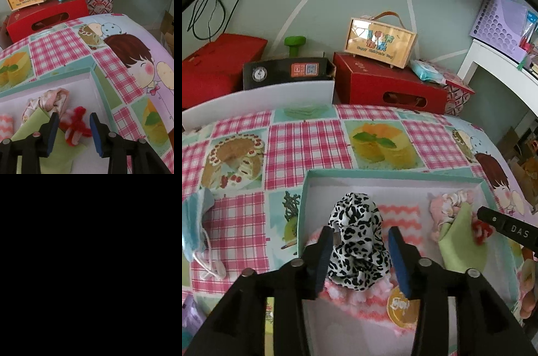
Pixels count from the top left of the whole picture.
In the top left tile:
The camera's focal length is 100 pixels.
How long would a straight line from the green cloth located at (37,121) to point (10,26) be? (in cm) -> 36.3 centimeters.
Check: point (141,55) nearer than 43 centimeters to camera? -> Yep.
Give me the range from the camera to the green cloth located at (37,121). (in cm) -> 11.8 centimeters.
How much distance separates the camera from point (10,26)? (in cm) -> 25.0 centimeters.
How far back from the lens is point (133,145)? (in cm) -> 6.8 centimeters.
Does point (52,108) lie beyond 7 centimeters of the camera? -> Yep.
